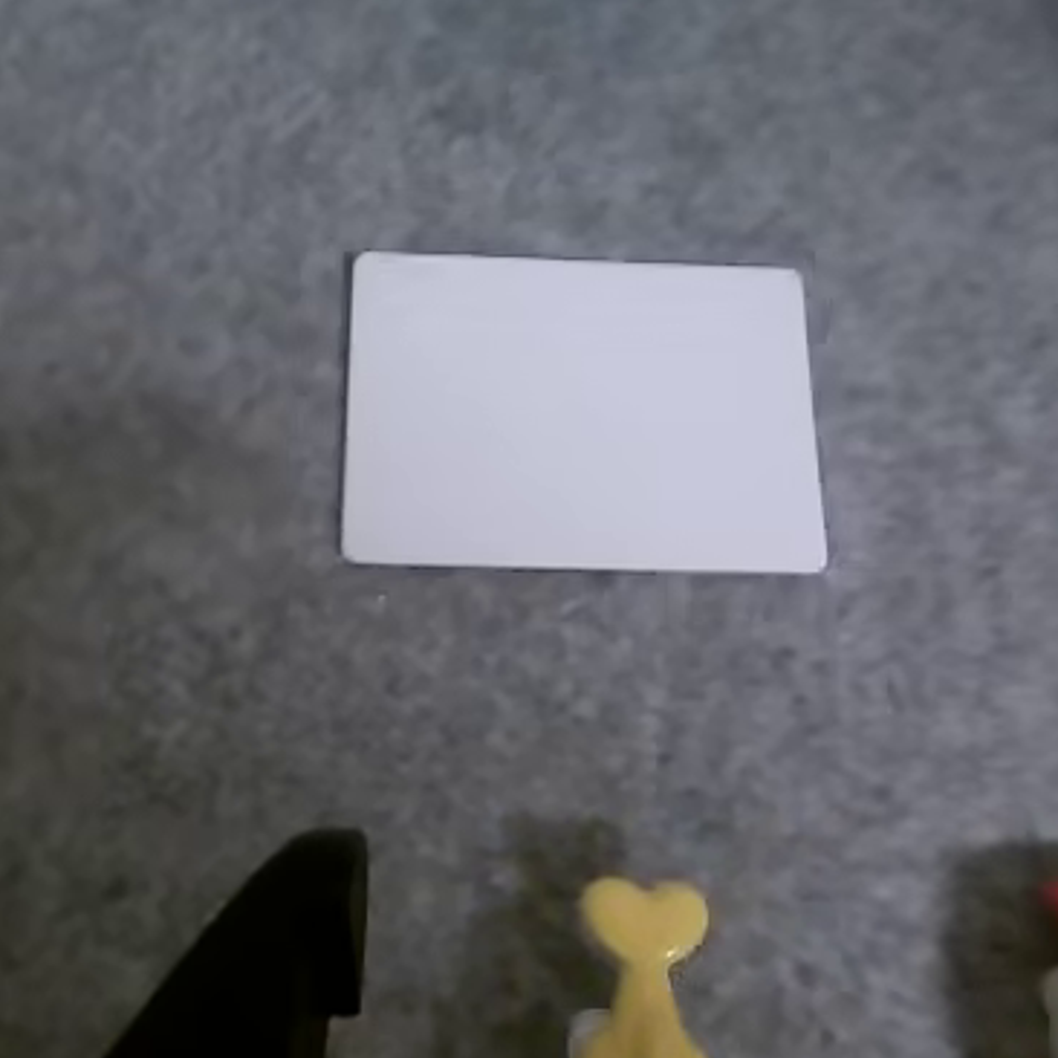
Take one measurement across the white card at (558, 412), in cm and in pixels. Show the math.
Actual span: about 13.1 cm
Edges: (349, 407), (812, 420)
Apparent span = sqrt((812 - 349)^2 + (420 - 407)^2) = 463 px
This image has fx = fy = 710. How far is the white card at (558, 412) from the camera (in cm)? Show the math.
Depth = focal length * actual span / apparent span = 710 * 13.1 / 463 = 20.1 cm
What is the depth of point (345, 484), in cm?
19.8
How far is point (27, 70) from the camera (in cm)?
21.9
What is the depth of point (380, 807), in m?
0.184
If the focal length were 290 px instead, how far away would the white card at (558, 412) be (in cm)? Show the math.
Depth = focal length * actual span / apparent span = 290 * 13.1 / 463 = 8.2 cm
